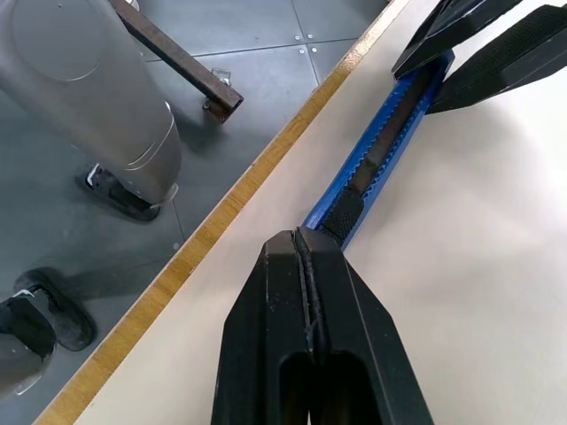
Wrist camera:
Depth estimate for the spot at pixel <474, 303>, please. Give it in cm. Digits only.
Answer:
11.9
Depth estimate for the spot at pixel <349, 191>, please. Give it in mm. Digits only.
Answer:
113
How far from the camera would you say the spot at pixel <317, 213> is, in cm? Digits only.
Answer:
11.0
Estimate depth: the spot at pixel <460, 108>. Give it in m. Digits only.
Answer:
0.136
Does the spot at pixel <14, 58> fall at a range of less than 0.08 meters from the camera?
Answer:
No
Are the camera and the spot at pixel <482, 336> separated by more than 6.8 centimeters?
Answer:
Yes
